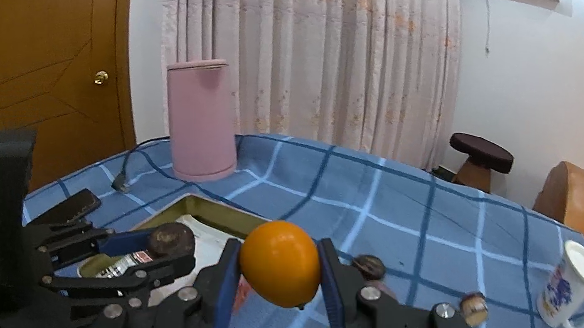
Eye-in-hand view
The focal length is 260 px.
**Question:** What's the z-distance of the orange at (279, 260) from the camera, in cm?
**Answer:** 9.5

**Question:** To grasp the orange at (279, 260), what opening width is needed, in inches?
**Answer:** 1.3

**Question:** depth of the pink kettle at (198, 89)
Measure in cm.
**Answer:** 40.7

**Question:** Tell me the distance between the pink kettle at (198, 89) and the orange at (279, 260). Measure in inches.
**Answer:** 15.4

